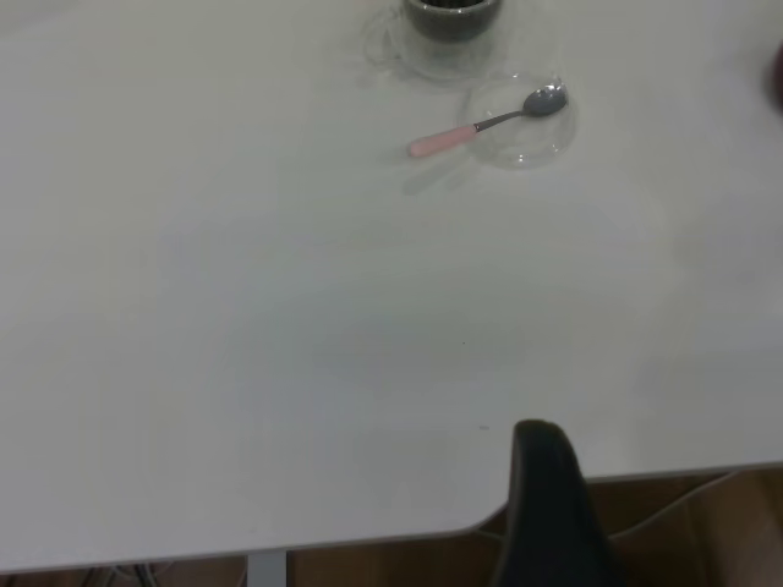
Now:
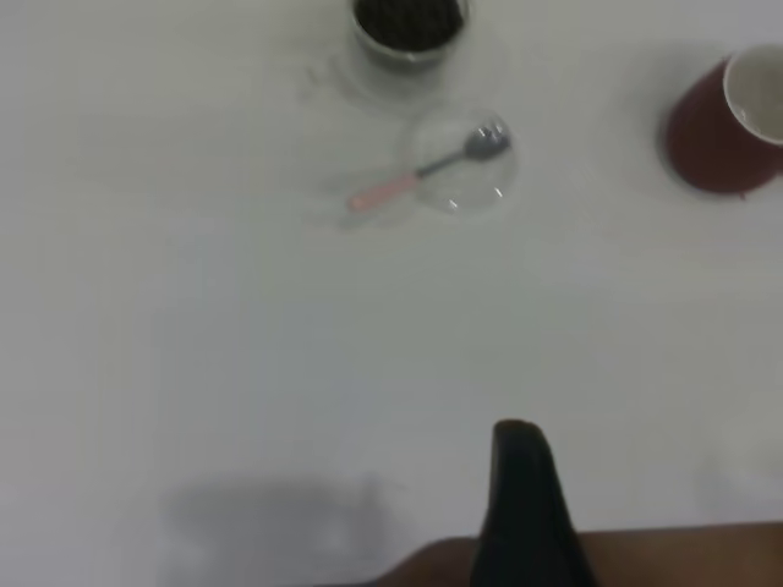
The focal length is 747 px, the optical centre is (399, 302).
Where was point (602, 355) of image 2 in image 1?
[691, 285]
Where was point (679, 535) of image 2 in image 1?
out of view
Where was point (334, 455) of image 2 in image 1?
[413, 399]
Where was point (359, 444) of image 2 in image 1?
[438, 387]
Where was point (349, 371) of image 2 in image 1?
[423, 317]
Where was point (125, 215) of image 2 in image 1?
[202, 196]
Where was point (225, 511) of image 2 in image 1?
[305, 459]
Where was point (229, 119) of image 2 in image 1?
[295, 108]
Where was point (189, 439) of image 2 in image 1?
[266, 391]
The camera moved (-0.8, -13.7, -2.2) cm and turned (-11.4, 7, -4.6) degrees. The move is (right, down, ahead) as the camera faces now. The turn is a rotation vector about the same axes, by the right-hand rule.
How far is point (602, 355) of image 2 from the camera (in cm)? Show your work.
Match in image 1: (691, 285)
Lens distortion: small
With the camera's turn undone = (691, 285) rotated by (11.4, -7, 4.6) degrees = (601, 157)
Shift in y = 157 - 355 = -198 px
Pixels from centre = 157 - 302 = -145 px
Depth = (focal length * move down - pixels from centre * move ahead) / shift = (747 * (-13.7) - (-145) * (-2.2)) / (-198) = (-10233.9 - 319) / (-198) = -10552.9 / (-198) = 53.3 cm
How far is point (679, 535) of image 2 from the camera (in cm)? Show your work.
Match in image 1: out of view, so can't triangulate
Depth by eye: about 51.5 cm
